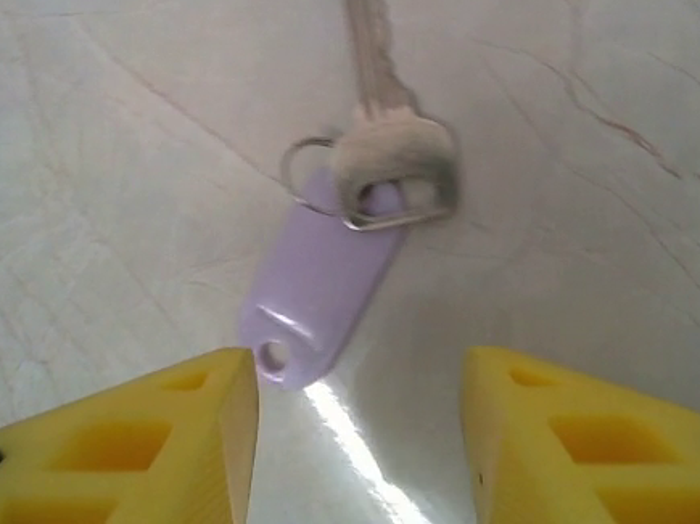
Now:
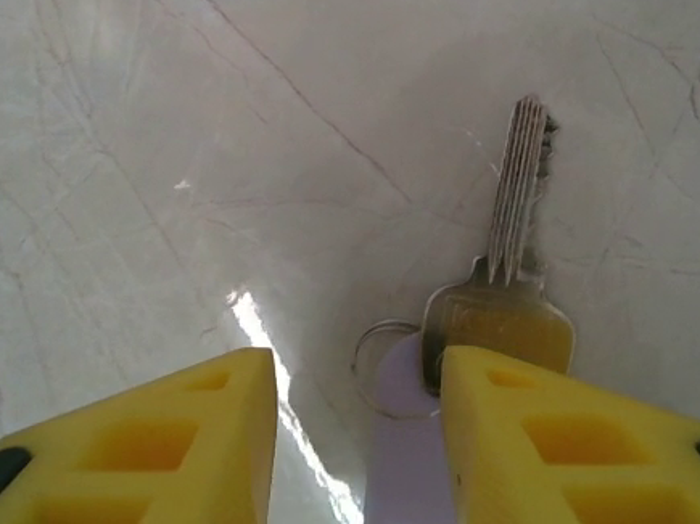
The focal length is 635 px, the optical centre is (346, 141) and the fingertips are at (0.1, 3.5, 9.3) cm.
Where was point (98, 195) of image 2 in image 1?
[101, 279]
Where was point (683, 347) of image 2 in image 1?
[610, 318]
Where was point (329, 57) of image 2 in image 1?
[263, 122]
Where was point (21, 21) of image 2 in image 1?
[22, 145]
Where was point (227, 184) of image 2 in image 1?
[201, 248]
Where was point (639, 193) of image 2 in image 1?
[542, 185]
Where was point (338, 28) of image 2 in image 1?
[267, 96]
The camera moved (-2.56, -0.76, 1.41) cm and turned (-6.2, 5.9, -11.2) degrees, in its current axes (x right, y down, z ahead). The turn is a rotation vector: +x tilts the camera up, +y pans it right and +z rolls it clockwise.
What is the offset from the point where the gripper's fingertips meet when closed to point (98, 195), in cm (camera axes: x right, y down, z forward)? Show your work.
In image 1: (101, 279)
Lens distortion: small
With the camera's turn undone = (101, 279) rotated by (6.2, -5.9, 11.2) degrees = (10, 156)
Disparity in x = 10 - 98 = -88 px
Pixels from centre = 10 - 346 = -336 px
Depth = (focal length * move right - pixels from centre * move ahead) / disparity = (635 * (-2.56) - (-336) * 1.41) / (-88) = (-1625.6 - (-473.76)) / (-88) = -1151.84 / (-88) = 13.1 cm
Right of the camera = (x - centre x) * depth / focal length = (98 - 346) * 13.1 / 635 = -5.1 cm
Down from the camera = (y - centre y) * depth / focal length = (195 - 141) * 13.1 / 635 = 1.1 cm
Offset = (right, down, depth) - fingertips = (-5.1, 1.1, 13.1) - (0.1, 3.5, 9.3) = (-5.2, -2.4, 3.8) cm
Is that point where the fingertips would close? no
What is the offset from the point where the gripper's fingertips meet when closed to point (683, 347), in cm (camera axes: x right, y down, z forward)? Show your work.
In image 1: (610, 318)
Lens distortion: small
With the camera's turn undone = (610, 318) rotated by (6.2, -5.9, 11.2) degrees = (501, 280)
Disparity in x = 501 - 683 = -182 px
Pixels from centre = 501 - 346 = 155 px
Depth = (focal length * move right - pixels from centre * move ahead) / disparity = (635 * (-2.56) - 155 * 1.41) / (-182) = (-1625.6 - 218.55) / (-182) = -1844.15 / (-182) = 10.1 cm
Right of the camera = (x - centre x) * depth / focal length = (683 - 346) * 10.1 / 635 = 5.4 cm
Down from the camera = (y - centre y) * depth / focal length = (347 - 141) * 10.1 / 635 = 3.3 cm
Offset = (right, down, depth) - fingertips = (5.4, 3.3, 10.1) - (0.1, 3.5, 9.3) = (5.3, -0.2, 0.8) cm
Is that point where the fingertips would close? no
